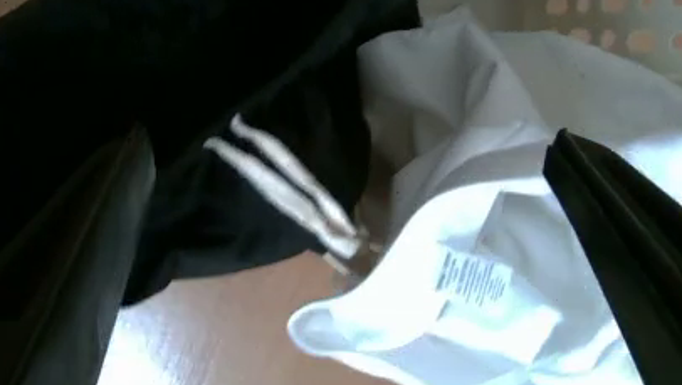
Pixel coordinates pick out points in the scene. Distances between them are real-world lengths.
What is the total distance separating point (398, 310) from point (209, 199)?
111 millimetres

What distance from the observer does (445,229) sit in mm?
247

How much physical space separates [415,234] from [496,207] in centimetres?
4.5

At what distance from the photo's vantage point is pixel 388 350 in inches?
11.99

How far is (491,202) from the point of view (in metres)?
0.240

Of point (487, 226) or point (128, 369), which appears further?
point (128, 369)

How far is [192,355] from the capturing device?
0.605 meters

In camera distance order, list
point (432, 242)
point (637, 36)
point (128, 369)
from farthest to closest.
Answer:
point (128, 369) → point (637, 36) → point (432, 242)

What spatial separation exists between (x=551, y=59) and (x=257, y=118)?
20.1 cm

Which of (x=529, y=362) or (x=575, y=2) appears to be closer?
(x=529, y=362)

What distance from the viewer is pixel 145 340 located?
58.7 centimetres

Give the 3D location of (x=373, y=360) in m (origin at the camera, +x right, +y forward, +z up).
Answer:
(0.018, 0.318, -0.096)

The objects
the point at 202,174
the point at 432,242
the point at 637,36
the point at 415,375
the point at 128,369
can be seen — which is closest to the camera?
the point at 202,174

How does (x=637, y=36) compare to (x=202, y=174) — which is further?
(x=637, y=36)

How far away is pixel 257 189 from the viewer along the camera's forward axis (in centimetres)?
21.0

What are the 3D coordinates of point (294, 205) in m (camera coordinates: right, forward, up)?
(-0.018, 0.212, -0.005)

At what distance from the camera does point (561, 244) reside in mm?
267

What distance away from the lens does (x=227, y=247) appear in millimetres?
234

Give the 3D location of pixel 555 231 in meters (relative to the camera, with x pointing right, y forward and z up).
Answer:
(0.102, 0.267, -0.018)

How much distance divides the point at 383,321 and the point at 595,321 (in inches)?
3.87

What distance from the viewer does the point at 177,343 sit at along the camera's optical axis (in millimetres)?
597

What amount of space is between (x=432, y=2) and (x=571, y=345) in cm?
35.7

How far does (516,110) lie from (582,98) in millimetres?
76
